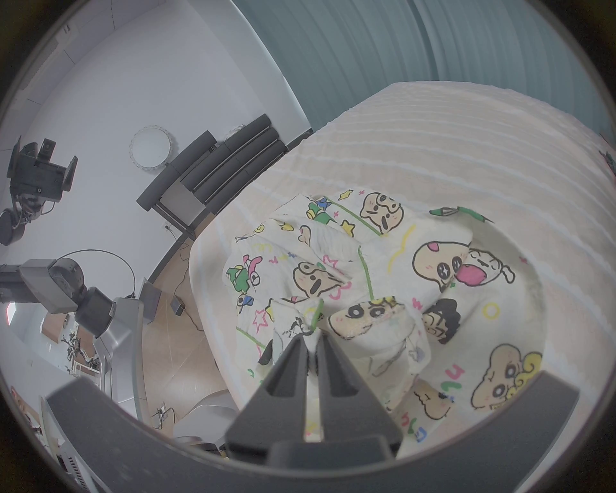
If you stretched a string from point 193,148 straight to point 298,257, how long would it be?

183cm

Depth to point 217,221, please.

44cm

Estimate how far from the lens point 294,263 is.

15cm

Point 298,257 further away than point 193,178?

No

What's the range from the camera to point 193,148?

127cm

